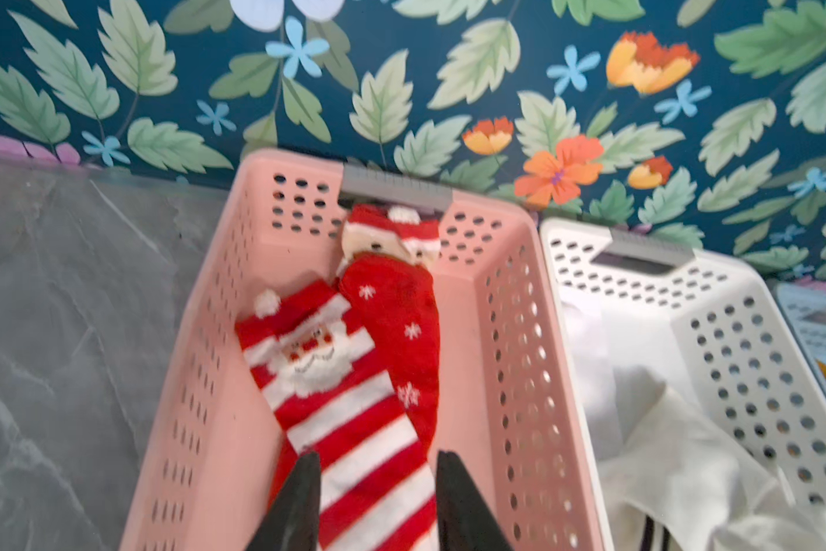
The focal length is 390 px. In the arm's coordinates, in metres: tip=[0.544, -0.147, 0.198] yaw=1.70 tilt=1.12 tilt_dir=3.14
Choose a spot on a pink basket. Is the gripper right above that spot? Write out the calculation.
Pink basket: pixel (508, 359)
Going straight down, the gripper lands at: (306, 520)
Gap right in the picture ≈ 0.130 m
Gap up in the picture ≈ 0.092 m
Picture right, in the arm's axes = (cos(yaw), sin(yaw)) = (cos(1.70), sin(1.70)) = (-0.129, 0.992)
Picture up, in the arm's axes = (-sin(yaw), cos(yaw)) = (-0.992, -0.129)
Move = gap right × picture right + gap up × picture up = 0.130 × (-0.129, 0.992) + 0.092 × (-0.992, -0.129) = (-0.108, 0.117) m
Goal = tip + move = (0.544, -0.147) + (-0.108, 0.117) = (0.436, -0.030) m
Length of the move = √((-0.108)² + 0.117²) = 0.159 m
Lined up (within 0.02 m)? 0.159 ≥ 0.02, so no
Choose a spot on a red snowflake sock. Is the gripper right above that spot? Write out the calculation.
Red snowflake sock: pixel (400, 334)
Going straight down, the gripper lands at: (306, 520)
Gap right in the picture ≈ 0.052 m
Gap up in the picture ≈ 0.106 m
Picture right, in the arm's axes = (cos(yaw), sin(yaw)) = (cos(1.70), sin(1.70)) = (-0.129, 0.992)
Picture up, in the arm's axes = (-sin(yaw), cos(yaw)) = (-0.992, -0.129)
Move = gap right × picture right + gap up × picture up = 0.052 × (-0.129, 0.992) + 0.106 × (-0.992, -0.129) = (-0.112, 0.038) m
Goal = tip + move = (0.544, -0.147) + (-0.112, 0.038) = (0.432, -0.109) m
Length of the move = √((-0.112)² + 0.038²) = 0.118 m
Lined up (within 0.02 m)? 0.118 ≥ 0.02, so no
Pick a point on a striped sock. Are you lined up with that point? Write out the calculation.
Striped sock: pixel (353, 432)
Going straight down, the gripper lands at: (306, 520)
Gap right in the picture ≈ 0.019 m
Gap up in the picture ≈ 0.040 m
Picture right, in the arm's axes = (cos(yaw), sin(yaw)) = (cos(1.70), sin(1.70)) = (-0.129, 0.992)
Picture up, in the arm's axes = (-sin(yaw), cos(yaw)) = (-0.992, -0.129)
Move = gap right × picture right + gap up × picture up = 0.019 × (-0.129, 0.992) + 0.040 × (-0.992, -0.129) = (-0.042, 0.014) m
Goal = tip + move = (0.544, -0.147) + (-0.042, 0.014) = (0.502, -0.133) m
Length of the move = √((-0.042)² + 0.014²) = 0.044 m
Lined up (within 0.02 m)? 0.044 ≥ 0.02, so no
